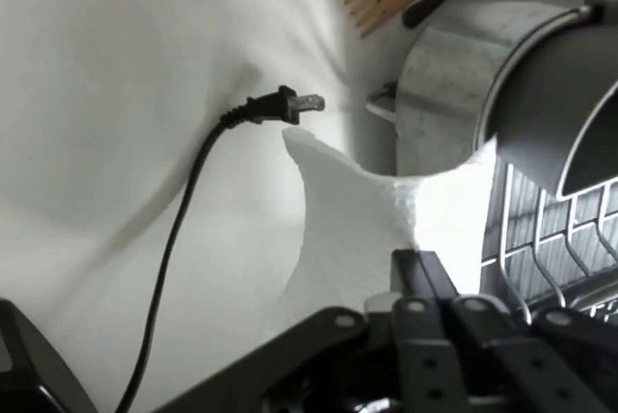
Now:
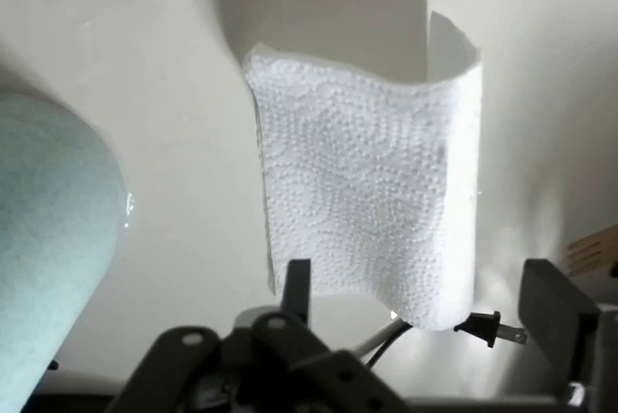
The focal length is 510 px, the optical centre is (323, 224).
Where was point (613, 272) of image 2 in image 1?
[407, 22]
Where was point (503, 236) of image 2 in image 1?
[268, 0]
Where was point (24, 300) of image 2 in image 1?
out of view
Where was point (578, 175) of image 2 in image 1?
out of view
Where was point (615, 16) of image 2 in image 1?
out of view
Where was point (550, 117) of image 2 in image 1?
out of view
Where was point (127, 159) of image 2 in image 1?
out of view
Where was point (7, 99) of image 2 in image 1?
out of view
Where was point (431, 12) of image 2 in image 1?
out of view
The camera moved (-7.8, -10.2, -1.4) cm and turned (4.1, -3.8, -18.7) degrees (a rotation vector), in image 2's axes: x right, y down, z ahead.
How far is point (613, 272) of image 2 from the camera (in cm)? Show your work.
Same point in image 1: (407, 22)
Lens distortion: small
Without the rotation = (407, 22) rotated by (-4.1, 3.8, 18.7) degrees = (494, 102)
Shift in y = 102 - 272 = -170 px
Pixels from centre = 102 - 224 = -122 px
Depth = (focal length * move down - pixels from centre * move ahead) / shift = (510 * (-10.2) - (-122) * (-1.4)) / (-170) = (-5202 - 170.8) / (-170) = -5372.8 / (-170) = 31.6 cm
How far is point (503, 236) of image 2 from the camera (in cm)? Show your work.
Same point in image 1: (268, 0)
Lens distortion: small
Without the rotation = (268, 0) rotated by (-4.1, 3.8, 18.7) degrees = (369, 42)
Shift in y = 42 - 236 = -194 px
Pixels from centre = 42 - 224 = -182 px
Depth = (focal length * move down - pixels from centre * move ahead) / shift = (510 * (-10.2) - (-182) * (-1.4)) / (-194) = (-5202 - 254.8) / (-194) = -5456.8 / (-194) = 28.1 cm
